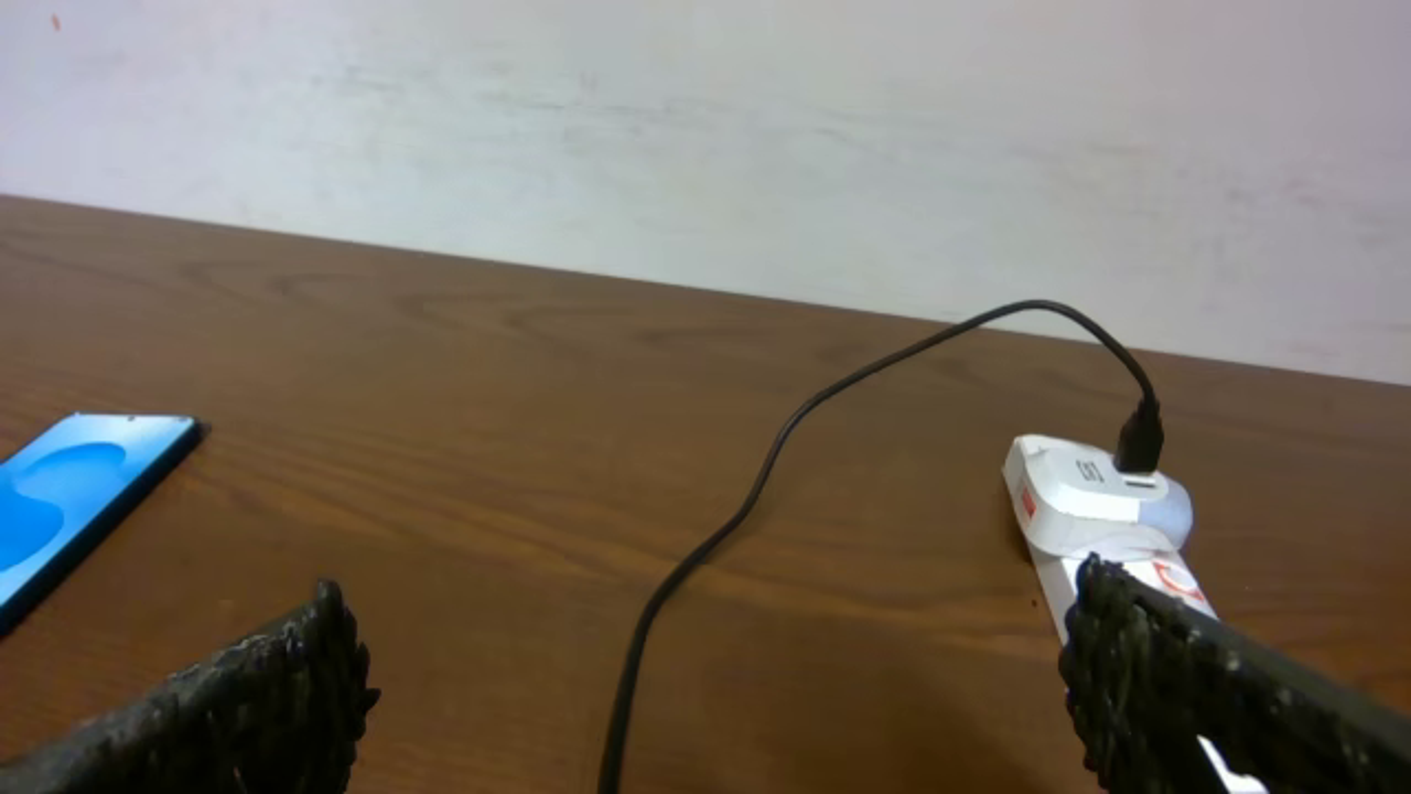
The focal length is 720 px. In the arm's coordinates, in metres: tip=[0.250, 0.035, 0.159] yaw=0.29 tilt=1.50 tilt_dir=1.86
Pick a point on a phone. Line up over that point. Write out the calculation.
Phone: at (76, 481)
Spot straight below the gripper: below the picture
Offset right in the picture ≈ -0.299 m
Offset up in the picture ≈ 0.216 m
Picture right, in the arm's axes = (cos(yaw), sin(yaw)) = (cos(0.29), sin(0.29)) = (0.958, 0.286)
Picture up, in the arm's axes = (-sin(yaw), cos(yaw)) = (-0.286, 0.958)
Move = offset right * picture right + offset up * picture up = -0.299 * (0.958, 0.286) + 0.216 * (-0.286, 0.958) = (-0.348, 0.121) m
Goal = tip + move = (0.250, 0.035) + (-0.348, 0.121) = (-0.098, 0.156) m
Length of the move = sqrt((-0.348)^2 + 0.121^2) = 0.368 m
Lined up before moving (within 0.02 m)? 0.368 >= 0.02, so no
